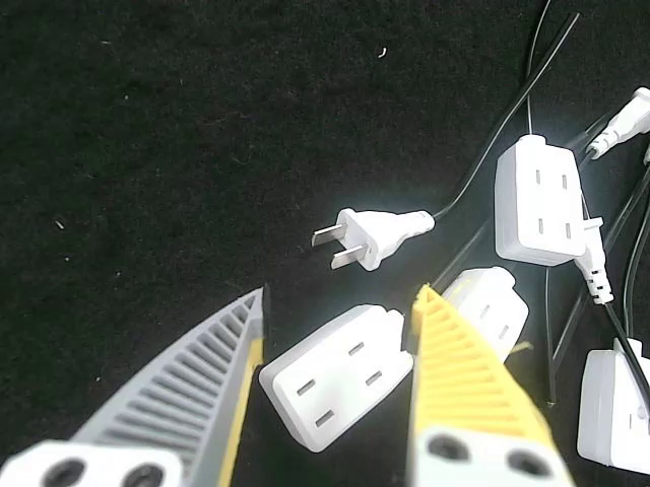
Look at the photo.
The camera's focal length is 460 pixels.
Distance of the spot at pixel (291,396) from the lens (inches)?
Around 5.5 inches
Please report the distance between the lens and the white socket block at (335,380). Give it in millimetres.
Around 146 millimetres
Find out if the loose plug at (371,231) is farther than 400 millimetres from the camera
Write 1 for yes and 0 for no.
0
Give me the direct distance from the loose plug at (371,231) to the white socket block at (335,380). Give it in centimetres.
Around 5.1 centimetres
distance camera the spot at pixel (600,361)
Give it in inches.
Around 7.9 inches
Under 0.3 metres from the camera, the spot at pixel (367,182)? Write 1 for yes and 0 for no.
1
